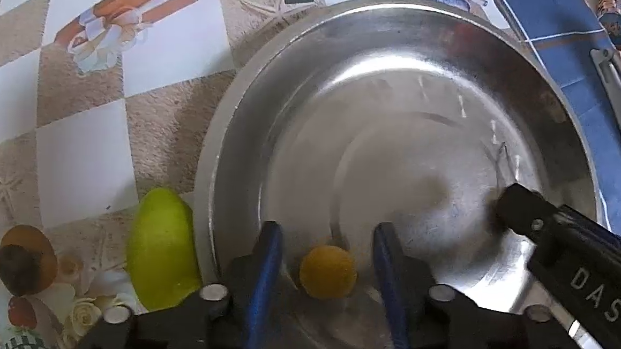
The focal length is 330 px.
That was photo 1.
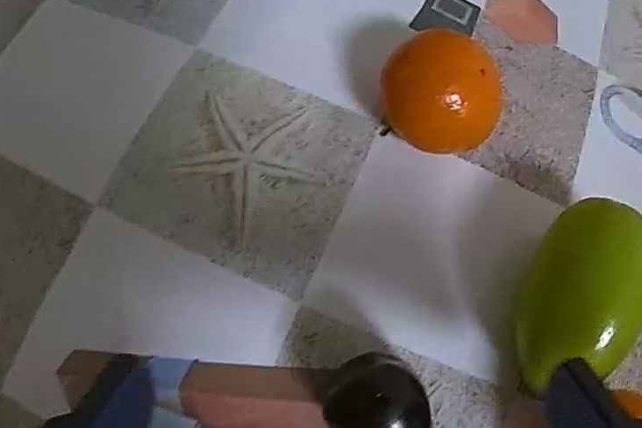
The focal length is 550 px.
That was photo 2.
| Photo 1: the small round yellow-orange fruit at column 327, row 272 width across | 25 mm |
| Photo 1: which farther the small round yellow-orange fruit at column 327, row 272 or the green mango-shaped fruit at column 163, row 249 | the small round yellow-orange fruit |
